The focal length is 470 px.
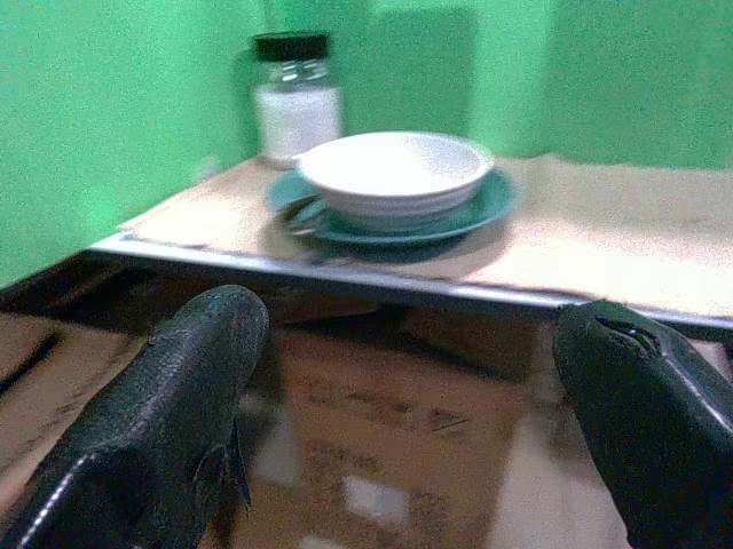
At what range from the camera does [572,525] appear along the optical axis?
82.0 cm

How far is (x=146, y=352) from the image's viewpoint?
7.0 centimetres

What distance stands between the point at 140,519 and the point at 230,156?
1.843ft

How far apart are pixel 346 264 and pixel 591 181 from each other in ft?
1.051

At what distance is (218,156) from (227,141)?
23 mm

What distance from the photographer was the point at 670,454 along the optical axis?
0.066m

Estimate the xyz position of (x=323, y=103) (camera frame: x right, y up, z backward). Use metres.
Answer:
(-0.055, 0.209, -0.562)

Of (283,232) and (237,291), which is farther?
(283,232)

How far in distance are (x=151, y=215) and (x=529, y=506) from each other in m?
0.797

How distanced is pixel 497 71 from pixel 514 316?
0.358 metres

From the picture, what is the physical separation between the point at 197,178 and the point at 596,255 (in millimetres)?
420

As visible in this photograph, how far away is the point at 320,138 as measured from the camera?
0.576 metres

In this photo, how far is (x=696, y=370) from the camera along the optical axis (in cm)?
6.7

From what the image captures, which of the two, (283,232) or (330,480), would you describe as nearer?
(283,232)

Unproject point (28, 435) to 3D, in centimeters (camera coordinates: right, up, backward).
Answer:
(-33.8, -15.7, -46.2)

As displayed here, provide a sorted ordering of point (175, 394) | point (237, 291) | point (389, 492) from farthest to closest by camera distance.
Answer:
point (389, 492) → point (237, 291) → point (175, 394)

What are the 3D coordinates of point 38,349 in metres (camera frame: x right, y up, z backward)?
(-0.403, -0.088, -0.567)

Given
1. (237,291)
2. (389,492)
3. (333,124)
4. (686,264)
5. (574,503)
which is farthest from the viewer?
(574,503)

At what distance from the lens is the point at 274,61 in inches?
20.65

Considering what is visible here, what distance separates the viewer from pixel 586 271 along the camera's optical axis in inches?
13.93

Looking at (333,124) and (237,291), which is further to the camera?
(333,124)

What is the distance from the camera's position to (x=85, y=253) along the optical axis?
1.396ft

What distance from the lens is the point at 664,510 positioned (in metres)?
0.067
